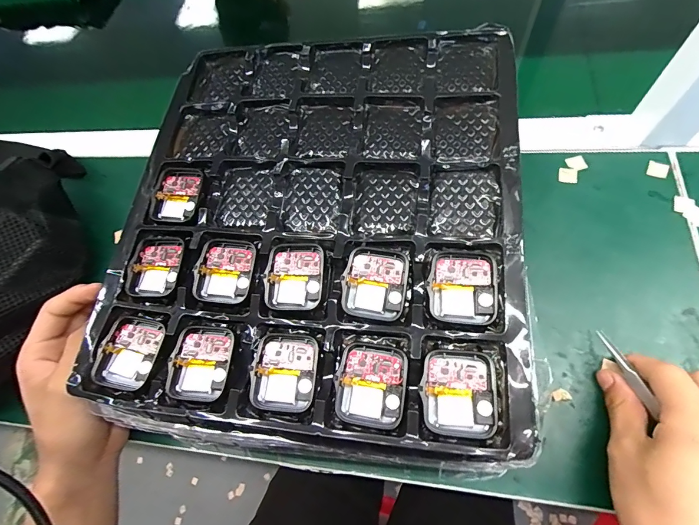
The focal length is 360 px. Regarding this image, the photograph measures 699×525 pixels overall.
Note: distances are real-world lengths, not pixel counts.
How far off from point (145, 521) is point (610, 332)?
1.103m

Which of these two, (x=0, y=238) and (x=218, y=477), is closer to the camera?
(x=0, y=238)

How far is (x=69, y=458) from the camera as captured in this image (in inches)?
9.95

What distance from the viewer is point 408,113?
265mm

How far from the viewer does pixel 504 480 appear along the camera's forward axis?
255 millimetres

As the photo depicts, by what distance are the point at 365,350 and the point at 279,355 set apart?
0.051 meters

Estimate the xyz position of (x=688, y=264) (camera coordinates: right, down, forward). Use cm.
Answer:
(27.9, 0.2, 29.4)

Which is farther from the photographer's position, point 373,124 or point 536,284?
point 536,284

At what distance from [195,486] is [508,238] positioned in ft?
3.447

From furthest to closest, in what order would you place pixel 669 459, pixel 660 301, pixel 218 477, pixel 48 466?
pixel 218 477 → pixel 660 301 → pixel 48 466 → pixel 669 459

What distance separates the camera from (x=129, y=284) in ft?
0.788

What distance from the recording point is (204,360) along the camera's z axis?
0.706 feet

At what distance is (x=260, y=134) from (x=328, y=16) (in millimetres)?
992

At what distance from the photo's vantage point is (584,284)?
301 mm

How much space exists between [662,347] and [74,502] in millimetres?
454

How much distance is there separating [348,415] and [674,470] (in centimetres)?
17.6

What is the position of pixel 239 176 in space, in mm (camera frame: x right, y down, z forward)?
(-81, -63, 262)

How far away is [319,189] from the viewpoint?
0.813ft

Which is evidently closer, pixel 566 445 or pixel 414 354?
pixel 414 354

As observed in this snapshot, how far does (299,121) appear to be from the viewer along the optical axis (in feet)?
0.895

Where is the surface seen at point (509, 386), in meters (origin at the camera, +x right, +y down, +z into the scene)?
(0.082, 0.063, 0.183)

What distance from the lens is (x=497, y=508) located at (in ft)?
1.538

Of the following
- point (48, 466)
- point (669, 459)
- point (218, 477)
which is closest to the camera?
point (669, 459)
